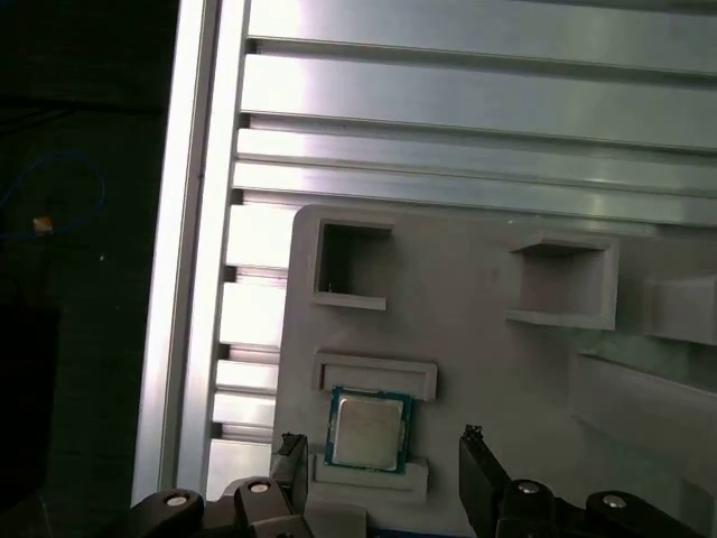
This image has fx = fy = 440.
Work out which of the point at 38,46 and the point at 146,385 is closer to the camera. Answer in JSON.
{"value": "point at 146,385"}

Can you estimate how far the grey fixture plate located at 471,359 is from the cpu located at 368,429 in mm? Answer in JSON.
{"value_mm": 60}

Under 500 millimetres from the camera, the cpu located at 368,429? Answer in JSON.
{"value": true}

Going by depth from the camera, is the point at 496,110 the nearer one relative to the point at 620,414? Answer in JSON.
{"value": false}

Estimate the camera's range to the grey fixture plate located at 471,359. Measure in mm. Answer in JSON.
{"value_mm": 217}

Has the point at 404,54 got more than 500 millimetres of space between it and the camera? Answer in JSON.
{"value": false}

